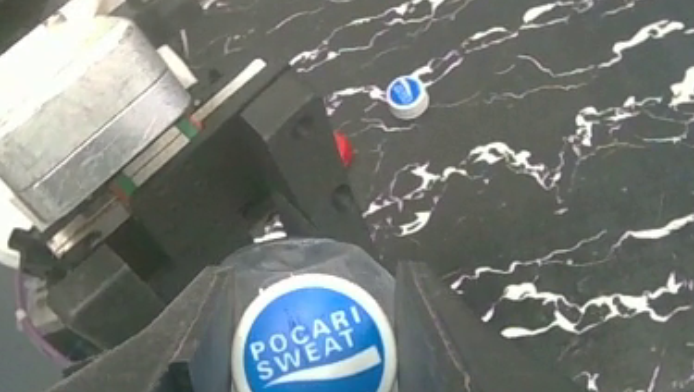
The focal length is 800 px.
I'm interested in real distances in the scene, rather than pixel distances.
d(pixel (613, 370), pixel (572, 183))	13.0 cm
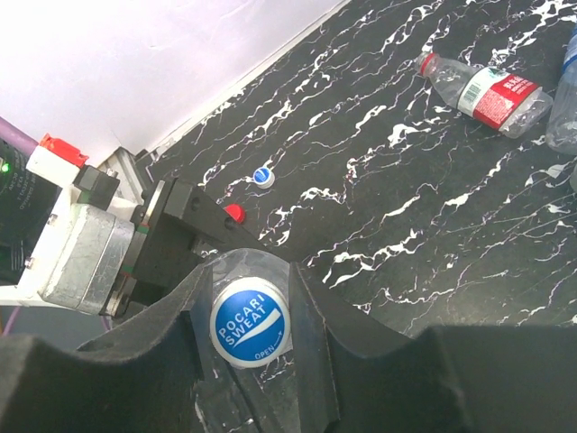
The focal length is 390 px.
d(pixel (77, 332), pixel (169, 281))	49.9 cm
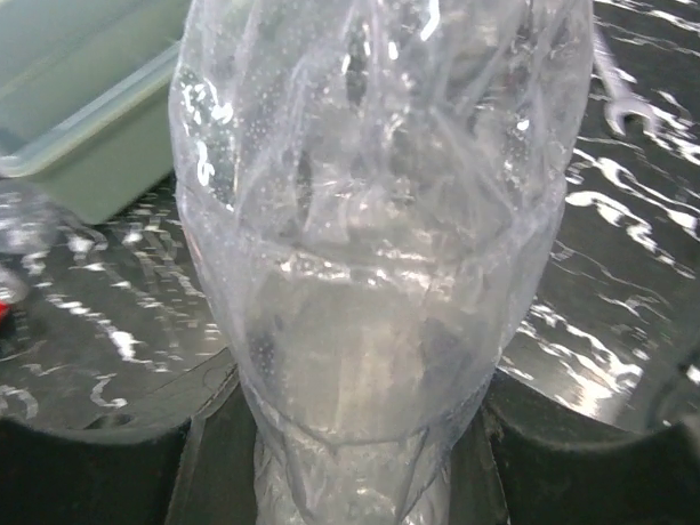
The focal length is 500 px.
d(pixel (49, 106), pixel (101, 89))	3.7 cm
